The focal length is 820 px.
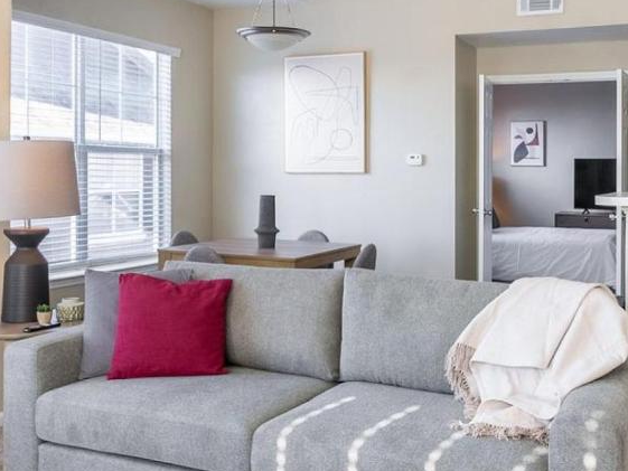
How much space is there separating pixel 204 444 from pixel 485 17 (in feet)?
14.4

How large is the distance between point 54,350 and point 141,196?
3256mm

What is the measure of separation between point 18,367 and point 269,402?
0.93 metres

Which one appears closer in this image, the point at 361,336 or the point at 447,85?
the point at 361,336

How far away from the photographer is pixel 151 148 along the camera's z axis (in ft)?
20.2

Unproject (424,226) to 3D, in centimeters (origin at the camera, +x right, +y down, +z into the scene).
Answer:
(84, -7, 623)

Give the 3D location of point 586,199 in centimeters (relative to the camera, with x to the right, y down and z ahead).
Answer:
(321, -42, 971)

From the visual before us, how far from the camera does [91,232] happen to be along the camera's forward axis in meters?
5.51

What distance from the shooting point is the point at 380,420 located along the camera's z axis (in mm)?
2500

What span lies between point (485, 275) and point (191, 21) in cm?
308

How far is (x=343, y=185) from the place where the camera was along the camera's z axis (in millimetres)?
6495

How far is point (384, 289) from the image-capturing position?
299 cm

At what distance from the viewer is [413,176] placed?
6.24m

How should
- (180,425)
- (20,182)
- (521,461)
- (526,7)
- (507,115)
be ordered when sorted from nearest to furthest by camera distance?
1. (521,461)
2. (180,425)
3. (20,182)
4. (526,7)
5. (507,115)

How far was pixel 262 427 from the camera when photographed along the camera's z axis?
8.14ft

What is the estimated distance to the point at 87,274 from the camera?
127 inches

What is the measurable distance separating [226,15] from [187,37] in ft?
1.64

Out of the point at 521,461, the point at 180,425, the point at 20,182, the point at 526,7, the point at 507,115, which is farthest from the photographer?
the point at 507,115

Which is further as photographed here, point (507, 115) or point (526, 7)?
point (507, 115)

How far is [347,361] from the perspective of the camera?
3.01 m

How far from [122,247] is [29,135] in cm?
117

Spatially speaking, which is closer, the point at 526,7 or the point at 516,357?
the point at 516,357

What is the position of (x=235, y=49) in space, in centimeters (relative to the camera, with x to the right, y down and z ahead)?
(-66, -156, 685)
